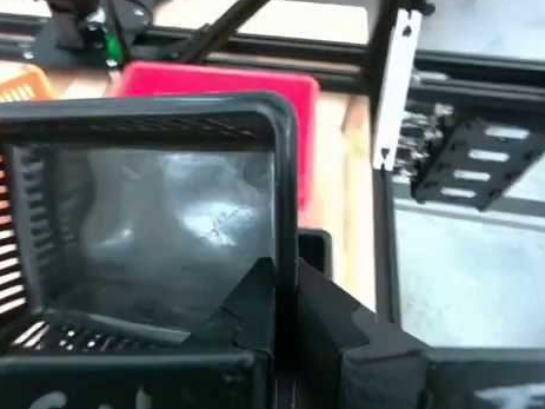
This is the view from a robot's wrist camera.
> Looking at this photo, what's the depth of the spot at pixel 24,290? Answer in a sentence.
The range from the camera to the spot at pixel 24,290 is 16.5 centimeters.
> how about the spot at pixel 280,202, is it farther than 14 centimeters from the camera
No.
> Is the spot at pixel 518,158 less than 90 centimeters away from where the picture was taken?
Yes.
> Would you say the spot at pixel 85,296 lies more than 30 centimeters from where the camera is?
No.
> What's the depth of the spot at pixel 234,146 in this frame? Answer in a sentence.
The distance between the camera and the spot at pixel 234,146 comes out to 13.9 centimeters.
